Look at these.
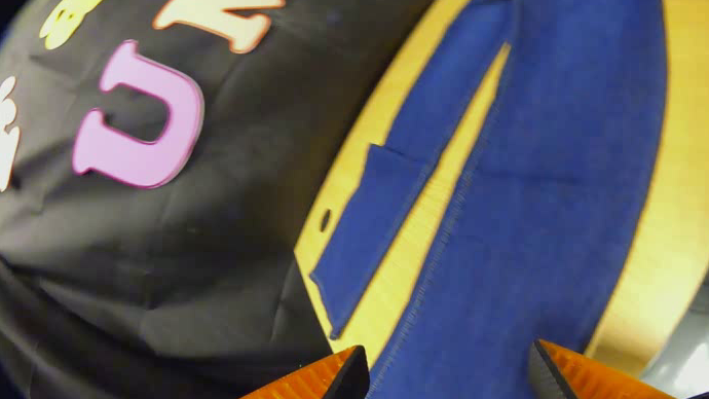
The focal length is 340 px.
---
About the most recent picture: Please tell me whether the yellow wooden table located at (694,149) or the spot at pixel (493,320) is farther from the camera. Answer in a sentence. It would be the spot at pixel (493,320).
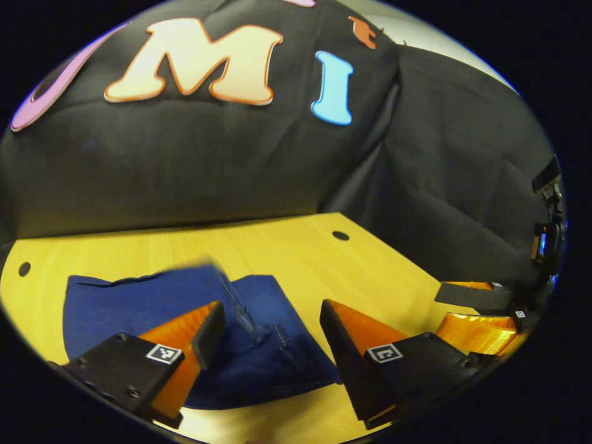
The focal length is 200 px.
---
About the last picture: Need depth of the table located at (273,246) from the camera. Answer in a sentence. The table located at (273,246) sits about 44.7 cm away.
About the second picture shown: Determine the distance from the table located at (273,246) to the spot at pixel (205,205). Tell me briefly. approx 19.8 cm
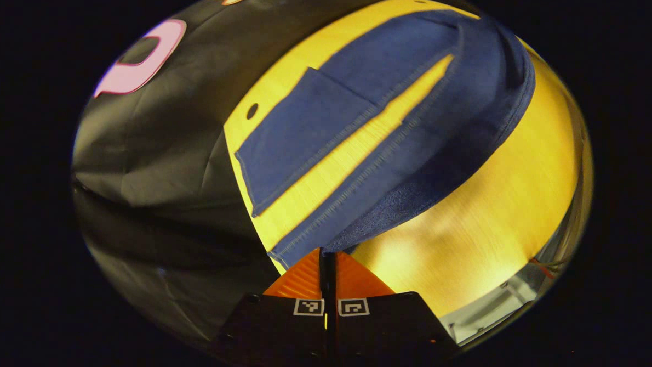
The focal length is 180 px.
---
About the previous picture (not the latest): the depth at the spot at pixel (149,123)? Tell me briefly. Maybe 24.5 cm.
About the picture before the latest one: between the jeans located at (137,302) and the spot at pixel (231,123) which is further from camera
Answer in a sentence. That would be the spot at pixel (231,123).
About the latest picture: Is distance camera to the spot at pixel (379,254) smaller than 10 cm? No
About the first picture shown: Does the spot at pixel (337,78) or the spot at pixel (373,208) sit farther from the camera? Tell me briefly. Farther: the spot at pixel (337,78)
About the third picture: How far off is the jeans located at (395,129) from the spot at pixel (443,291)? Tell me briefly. Best guess: 24.6 cm.
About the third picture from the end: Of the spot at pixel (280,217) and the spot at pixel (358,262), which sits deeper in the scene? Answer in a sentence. The spot at pixel (280,217) is further away.
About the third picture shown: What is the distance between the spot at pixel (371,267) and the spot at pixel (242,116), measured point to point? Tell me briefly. About 53.4 cm, straight-line.
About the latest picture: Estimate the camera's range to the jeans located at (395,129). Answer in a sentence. The jeans located at (395,129) sit about 20.6 cm away.
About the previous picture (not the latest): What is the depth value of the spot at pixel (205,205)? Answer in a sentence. It's 43.0 cm away.
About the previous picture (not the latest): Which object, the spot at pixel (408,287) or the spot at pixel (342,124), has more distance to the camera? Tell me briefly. The spot at pixel (342,124), I'd say.
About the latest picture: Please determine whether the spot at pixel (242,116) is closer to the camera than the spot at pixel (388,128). No
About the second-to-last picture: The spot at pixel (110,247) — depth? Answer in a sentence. It's about 28.9 cm away.
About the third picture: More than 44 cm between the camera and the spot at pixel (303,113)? No
